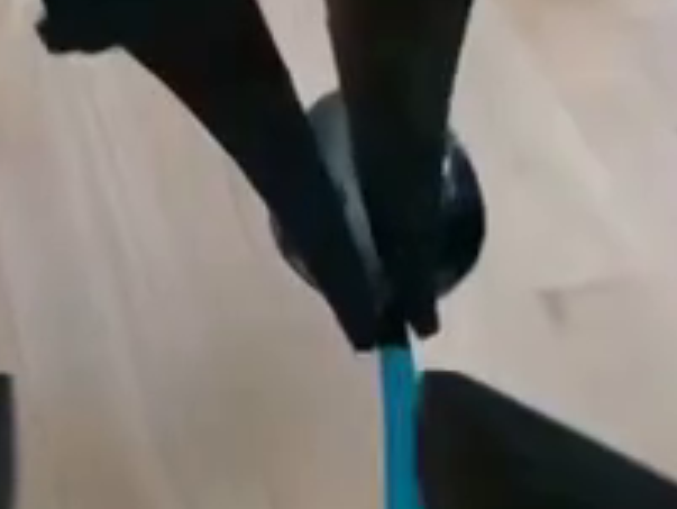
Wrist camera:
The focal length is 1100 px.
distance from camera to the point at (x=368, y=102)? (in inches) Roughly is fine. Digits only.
7
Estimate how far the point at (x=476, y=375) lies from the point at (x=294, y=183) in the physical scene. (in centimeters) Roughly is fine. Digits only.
13
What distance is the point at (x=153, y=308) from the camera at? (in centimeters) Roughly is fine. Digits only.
27
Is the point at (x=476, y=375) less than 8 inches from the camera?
Nope.
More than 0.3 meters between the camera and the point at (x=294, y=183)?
Nope.
